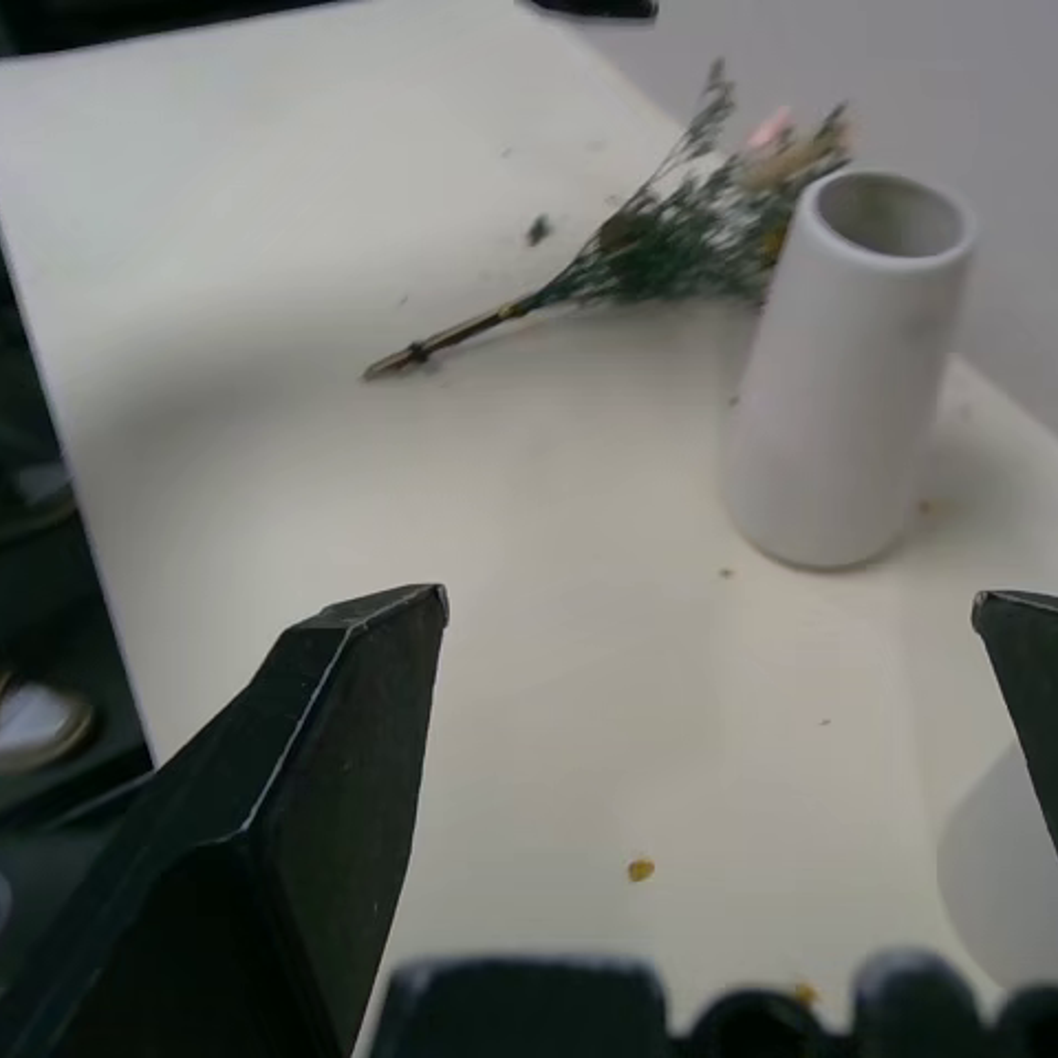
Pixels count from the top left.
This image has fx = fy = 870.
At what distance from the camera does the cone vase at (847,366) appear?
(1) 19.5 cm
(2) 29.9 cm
(2)

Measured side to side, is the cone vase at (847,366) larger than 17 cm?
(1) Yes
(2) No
(2)

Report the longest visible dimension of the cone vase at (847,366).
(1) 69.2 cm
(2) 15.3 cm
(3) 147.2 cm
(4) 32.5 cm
(2)

